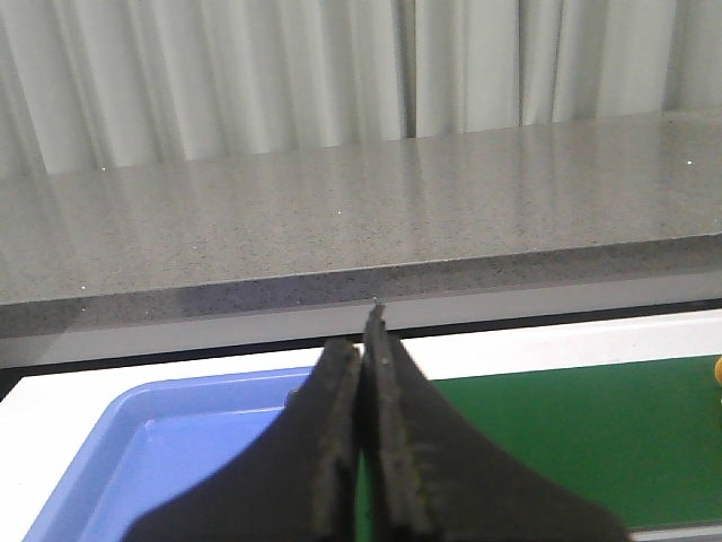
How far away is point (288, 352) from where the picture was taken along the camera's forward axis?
63.6 centimetres

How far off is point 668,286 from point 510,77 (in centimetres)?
64.4

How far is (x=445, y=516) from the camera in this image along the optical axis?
6.1 cm

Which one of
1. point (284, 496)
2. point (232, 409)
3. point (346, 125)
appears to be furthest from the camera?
point (346, 125)

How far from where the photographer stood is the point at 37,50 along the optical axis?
3.668 feet

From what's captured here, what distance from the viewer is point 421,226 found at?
0.706 m

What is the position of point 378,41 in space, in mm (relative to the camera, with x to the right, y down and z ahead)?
(33, -409, 1110)

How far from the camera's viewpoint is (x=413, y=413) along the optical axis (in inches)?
3.34

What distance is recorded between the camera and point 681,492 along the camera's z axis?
0.327 m

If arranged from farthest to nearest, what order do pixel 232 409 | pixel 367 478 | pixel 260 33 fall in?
pixel 260 33 > pixel 232 409 > pixel 367 478

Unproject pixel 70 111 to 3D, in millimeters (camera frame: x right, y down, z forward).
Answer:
(-620, -286, 1187)

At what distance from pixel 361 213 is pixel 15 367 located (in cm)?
46.2

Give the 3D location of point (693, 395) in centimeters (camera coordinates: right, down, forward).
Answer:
(23.8, 10.7, 40.0)

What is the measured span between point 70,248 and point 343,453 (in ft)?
2.560

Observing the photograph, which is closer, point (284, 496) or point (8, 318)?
point (284, 496)

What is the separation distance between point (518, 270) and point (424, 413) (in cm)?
54.4

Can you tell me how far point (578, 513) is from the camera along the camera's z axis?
0.062 meters

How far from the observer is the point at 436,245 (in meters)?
0.643

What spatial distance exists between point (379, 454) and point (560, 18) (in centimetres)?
118.0

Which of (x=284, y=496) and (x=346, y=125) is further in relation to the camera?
(x=346, y=125)

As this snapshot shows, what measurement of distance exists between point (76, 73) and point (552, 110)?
0.995m

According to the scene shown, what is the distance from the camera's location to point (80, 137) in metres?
1.214

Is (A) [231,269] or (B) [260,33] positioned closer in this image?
(A) [231,269]
